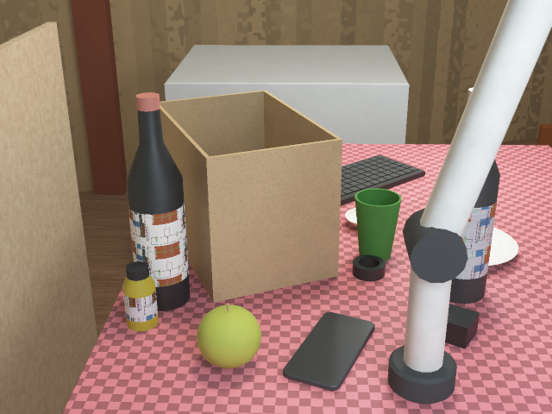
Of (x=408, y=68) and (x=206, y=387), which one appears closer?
(x=206, y=387)

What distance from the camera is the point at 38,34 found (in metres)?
1.476

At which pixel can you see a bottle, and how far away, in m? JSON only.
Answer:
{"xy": [158, 209], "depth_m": 0.928}

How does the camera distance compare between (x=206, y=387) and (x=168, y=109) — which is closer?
(x=206, y=387)

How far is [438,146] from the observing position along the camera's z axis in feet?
5.362

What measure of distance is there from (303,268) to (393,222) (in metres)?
0.164

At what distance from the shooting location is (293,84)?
2.101 metres

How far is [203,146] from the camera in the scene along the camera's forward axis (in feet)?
4.051

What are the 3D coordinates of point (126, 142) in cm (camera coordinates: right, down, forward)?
(-71.5, -30.7, 335.8)

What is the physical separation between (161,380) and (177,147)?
0.374 metres

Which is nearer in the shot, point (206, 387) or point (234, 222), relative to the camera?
point (206, 387)

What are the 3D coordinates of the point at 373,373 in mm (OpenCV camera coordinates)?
(120, 203, 860)

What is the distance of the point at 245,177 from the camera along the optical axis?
955 mm

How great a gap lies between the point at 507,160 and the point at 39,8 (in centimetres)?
224.8

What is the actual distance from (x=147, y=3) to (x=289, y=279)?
2.404 metres

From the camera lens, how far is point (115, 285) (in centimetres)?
257.2

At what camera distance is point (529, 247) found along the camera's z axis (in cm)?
116.4

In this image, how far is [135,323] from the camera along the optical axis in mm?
941
